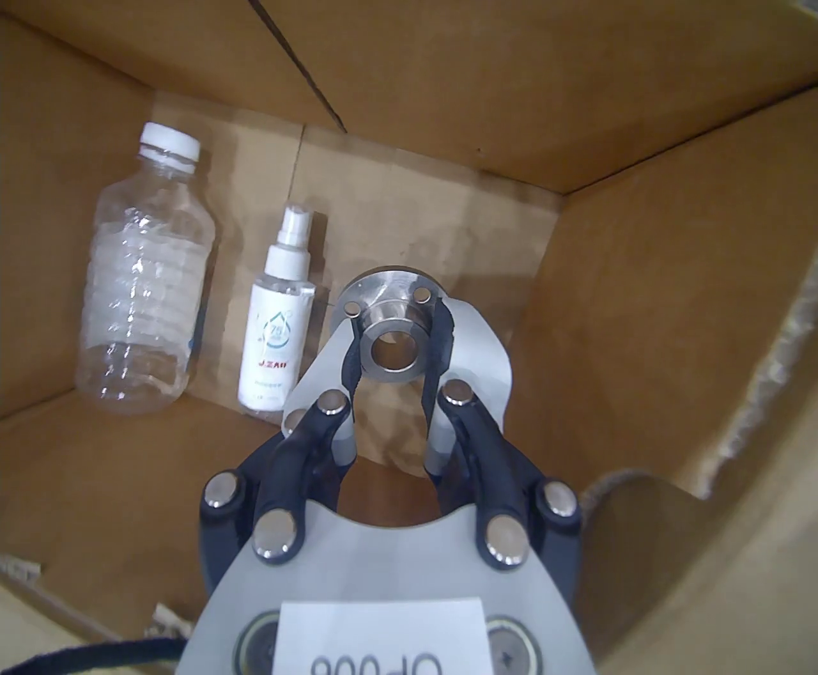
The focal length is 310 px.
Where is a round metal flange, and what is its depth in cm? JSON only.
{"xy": [396, 301], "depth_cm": 13.6}
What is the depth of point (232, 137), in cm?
19.5
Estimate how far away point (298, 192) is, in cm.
19.8
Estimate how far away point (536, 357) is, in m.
0.163
